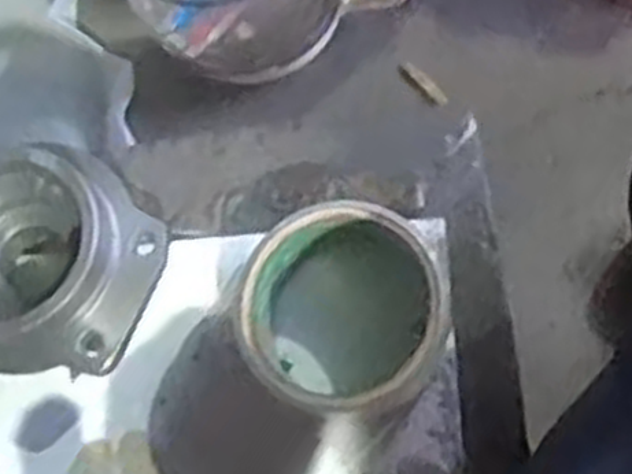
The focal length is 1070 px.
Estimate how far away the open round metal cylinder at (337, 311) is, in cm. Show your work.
Opposite edges: (226, 314), (450, 314)
True size ≈ 9.9 cm
Size in the image = 450 - 226 = 224 px
Depth = focal length × true size / size in the image = 1070 × 9.9 / 224 = 47.3 cm
